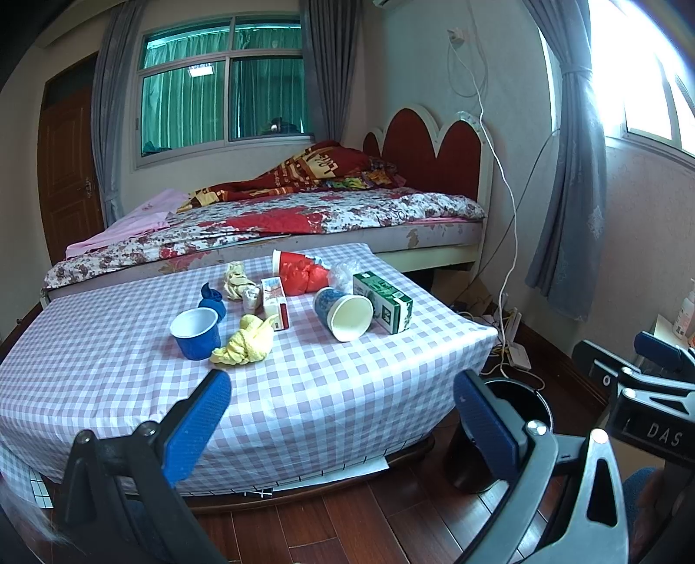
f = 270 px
Q1. Which is closer: point (x=458, y=295), point (x=228, y=216)? Tell me briefly.
A1. It looks like point (x=228, y=216) is nearer.

Q2. Which is closer: point (x=540, y=418), point (x=348, y=232)? Tell me briefly.
A2. It looks like point (x=540, y=418) is nearer.

Q3. Which is closer: point (x=273, y=104), point (x=408, y=478)? Tell me briefly.
A3. It looks like point (x=408, y=478) is nearer.

Q4. How far is point (x=273, y=104) away from point (x=408, y=478)? Tell me briefly.
A4. Just about 106.3 inches.

Q5. what depth is point (x=248, y=192) at
Tell me briefly.
A5. The depth is 61.4 inches.

